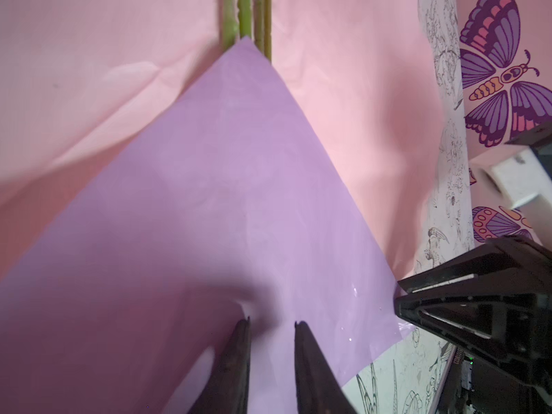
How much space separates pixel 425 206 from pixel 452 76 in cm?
29.3

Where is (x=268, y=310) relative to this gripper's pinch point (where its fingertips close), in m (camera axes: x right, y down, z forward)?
(-0.001, -0.004, 0.014)

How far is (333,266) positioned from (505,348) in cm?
12.6

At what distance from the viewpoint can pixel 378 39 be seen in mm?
196

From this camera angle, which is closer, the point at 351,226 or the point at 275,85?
the point at 275,85

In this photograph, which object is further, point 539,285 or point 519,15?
point 519,15

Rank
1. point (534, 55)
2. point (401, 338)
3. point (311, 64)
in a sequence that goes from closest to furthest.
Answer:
point (311, 64)
point (401, 338)
point (534, 55)

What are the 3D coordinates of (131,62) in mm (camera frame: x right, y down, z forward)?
(-45, -43, 72)

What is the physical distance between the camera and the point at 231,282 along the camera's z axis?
0.095 m

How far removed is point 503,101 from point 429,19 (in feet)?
1.005

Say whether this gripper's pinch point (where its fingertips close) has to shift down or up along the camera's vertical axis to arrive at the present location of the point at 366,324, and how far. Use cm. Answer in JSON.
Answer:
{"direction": "down", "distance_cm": 3.1}

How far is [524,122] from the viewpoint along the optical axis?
479mm

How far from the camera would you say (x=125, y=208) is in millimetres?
70

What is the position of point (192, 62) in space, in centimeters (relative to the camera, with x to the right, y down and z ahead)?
(-3.1, -5.0, 8.4)

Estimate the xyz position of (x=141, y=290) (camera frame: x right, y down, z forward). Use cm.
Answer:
(-4.3, 2.5, 7.4)

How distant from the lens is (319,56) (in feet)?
0.448

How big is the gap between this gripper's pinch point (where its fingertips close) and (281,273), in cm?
2.6

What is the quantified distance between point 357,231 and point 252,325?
9.4cm

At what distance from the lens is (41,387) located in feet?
0.196

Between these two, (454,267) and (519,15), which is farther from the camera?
(519,15)

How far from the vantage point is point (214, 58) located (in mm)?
90

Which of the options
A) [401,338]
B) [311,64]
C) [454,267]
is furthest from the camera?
[401,338]

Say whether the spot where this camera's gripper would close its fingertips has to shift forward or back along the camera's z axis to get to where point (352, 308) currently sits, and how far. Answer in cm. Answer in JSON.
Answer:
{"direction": "forward", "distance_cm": 6.4}

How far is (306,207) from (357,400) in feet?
0.477

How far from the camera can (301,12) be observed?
5.01 inches

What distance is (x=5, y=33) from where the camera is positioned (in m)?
0.054
